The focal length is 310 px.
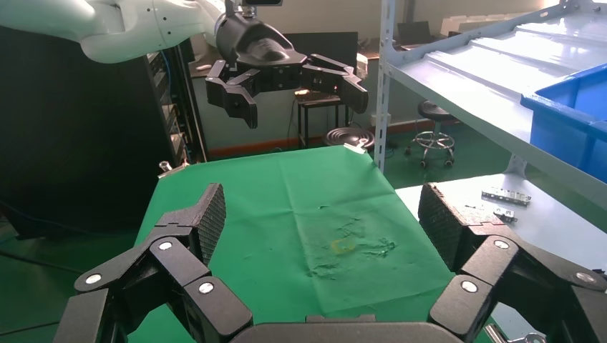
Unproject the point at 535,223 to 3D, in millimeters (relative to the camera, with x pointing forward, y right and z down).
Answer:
(783, 581, 123)

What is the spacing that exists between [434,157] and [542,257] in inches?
104.91

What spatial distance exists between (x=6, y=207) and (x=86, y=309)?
2.22 m

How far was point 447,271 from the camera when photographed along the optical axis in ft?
1.79

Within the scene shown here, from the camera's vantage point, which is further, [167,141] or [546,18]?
[167,141]

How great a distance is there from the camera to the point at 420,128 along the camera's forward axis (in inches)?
117.91

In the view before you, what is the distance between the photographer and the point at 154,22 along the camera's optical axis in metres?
0.50

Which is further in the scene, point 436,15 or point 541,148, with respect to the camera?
point 436,15

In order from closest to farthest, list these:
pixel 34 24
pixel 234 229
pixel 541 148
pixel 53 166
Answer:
pixel 541 148, pixel 34 24, pixel 234 229, pixel 53 166

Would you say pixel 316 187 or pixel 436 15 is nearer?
pixel 316 187

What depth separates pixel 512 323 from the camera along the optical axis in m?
0.49

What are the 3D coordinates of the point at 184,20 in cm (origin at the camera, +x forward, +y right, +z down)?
(50.3, -19.7, -25.1)

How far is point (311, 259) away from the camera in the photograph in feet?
1.93

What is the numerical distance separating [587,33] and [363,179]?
1.798 ft

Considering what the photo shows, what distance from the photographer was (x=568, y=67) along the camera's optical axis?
1.701 feet

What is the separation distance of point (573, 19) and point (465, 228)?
916mm

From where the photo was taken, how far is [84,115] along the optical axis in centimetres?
151.4

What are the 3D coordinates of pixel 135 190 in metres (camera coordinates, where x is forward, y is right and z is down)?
(1.763, -0.964, 0.088)

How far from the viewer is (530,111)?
447 mm

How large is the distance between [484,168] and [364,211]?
2.13m

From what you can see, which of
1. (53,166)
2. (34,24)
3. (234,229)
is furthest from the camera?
(53,166)

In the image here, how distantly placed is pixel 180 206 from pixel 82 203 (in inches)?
54.18
